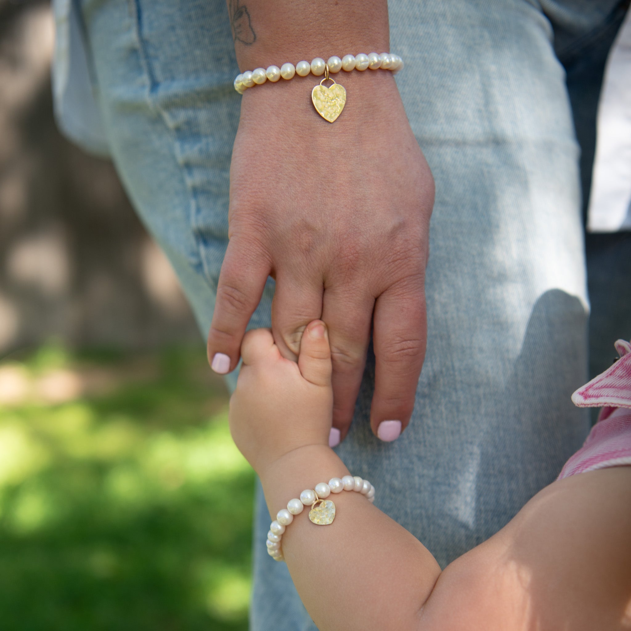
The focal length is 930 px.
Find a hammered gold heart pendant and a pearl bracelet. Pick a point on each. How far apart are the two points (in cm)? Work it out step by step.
Hammered gold heart pendant: pixel (330, 101), depth: about 34.7 cm
Pearl bracelet: pixel (320, 67), depth: about 34.6 cm
Difference in the image plane: about 1.3 cm
Depth difference = 34.7 - 34.6 = 0.1 cm
Straight-line distance = sqrt(difference in the image plane^2 + depth difference^2) = sqrt(1.3^2 + 0.1^2) = 1.3 cm
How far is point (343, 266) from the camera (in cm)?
34.6
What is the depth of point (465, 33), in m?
0.398
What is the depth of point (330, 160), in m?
0.347
